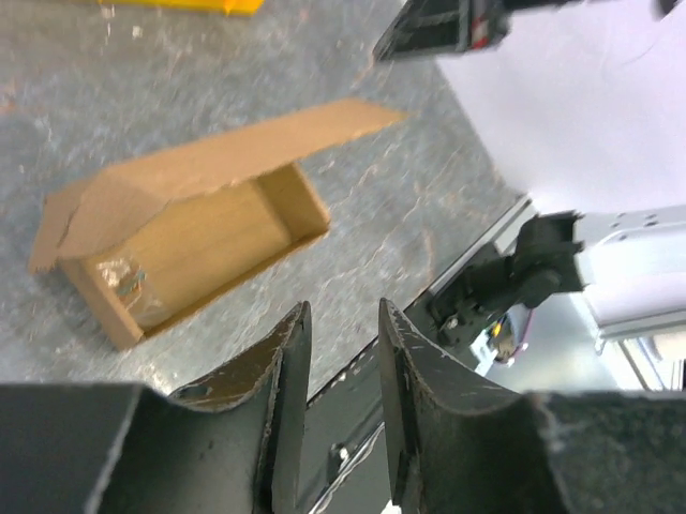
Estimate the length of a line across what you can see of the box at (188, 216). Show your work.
Actual size ≈ 23.0 cm
Endpoints: (72, 281), (382, 108)
Size in the image = √((382 - 72)² + (281 - 108)²) = 355 px
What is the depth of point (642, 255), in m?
0.393
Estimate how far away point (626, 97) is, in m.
0.608
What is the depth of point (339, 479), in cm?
34.3
